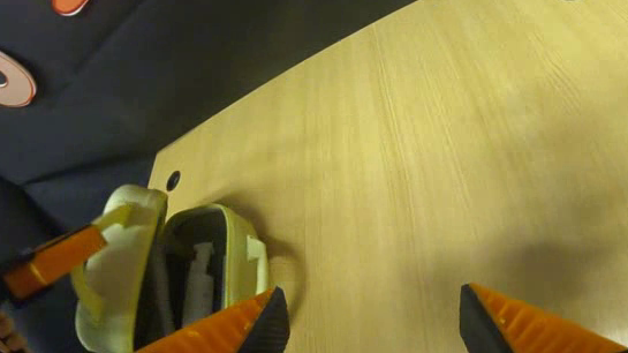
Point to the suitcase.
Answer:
[221,250]

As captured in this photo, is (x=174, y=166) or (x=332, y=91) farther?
(x=174, y=166)

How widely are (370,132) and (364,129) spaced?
0.037 feet

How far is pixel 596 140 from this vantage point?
27.8 centimetres

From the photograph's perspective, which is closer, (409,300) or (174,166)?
(409,300)

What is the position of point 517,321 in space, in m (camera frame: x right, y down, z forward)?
(0.070, 0.062, 0.109)

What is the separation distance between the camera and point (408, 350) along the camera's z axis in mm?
323

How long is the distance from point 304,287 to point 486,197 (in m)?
0.25

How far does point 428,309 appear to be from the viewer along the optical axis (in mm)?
330

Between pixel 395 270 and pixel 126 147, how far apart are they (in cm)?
71.2

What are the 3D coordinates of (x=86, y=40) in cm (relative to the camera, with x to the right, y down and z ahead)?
(-39.1, -23.7, 49.5)

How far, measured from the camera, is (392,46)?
0.52 metres

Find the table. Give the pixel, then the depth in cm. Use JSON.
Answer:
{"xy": [545, 147], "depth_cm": 31.4}

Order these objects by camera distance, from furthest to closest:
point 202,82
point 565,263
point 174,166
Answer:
point 174,166 > point 202,82 > point 565,263

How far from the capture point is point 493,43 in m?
0.40

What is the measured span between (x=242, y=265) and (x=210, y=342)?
1.119 feet

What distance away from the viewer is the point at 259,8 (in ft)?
1.66

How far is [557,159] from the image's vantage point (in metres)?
0.30

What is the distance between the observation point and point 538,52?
0.35m
